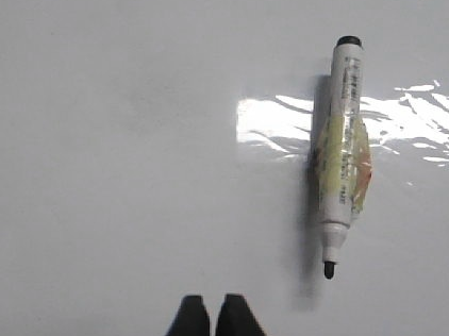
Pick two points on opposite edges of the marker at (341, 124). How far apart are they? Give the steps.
True size ≈ 12.7 cm
Endpoints: (328, 278), (349, 36)
Apparent size = √((349 - 328)² + (278 - 36)²) = 243 px
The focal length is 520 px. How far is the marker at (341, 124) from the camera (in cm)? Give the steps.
Distance from the camera = focal length × true size / apparent size = 520 × 12.7 / 243 = 27.2 cm
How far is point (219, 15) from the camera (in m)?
0.312
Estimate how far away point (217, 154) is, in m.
0.282
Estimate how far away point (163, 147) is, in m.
0.282
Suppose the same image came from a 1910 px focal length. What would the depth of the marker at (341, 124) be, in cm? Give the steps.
Distance from the camera = focal length × true size / apparent size = 1910 × 12.7 / 243 = 99.8 cm
